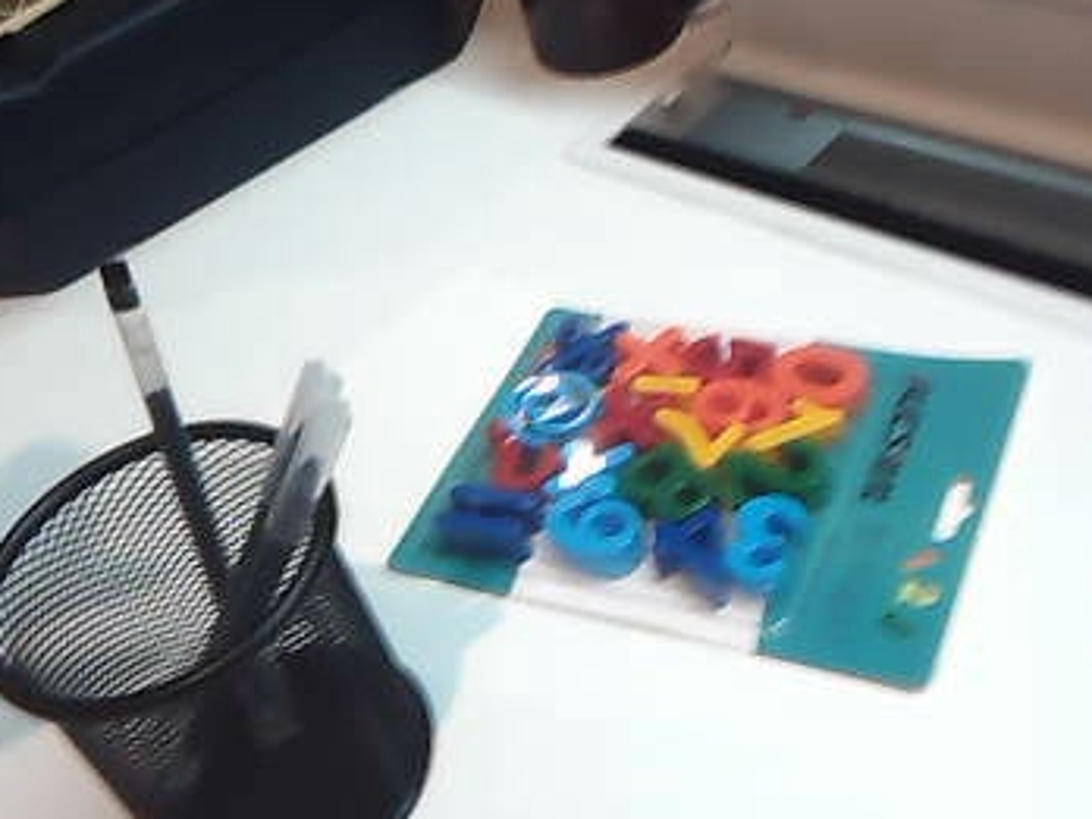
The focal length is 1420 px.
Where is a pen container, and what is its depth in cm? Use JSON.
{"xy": [277, 738], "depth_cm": 34.6}
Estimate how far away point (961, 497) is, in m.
0.429
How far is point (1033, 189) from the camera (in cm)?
53.0
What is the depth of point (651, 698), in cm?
40.3
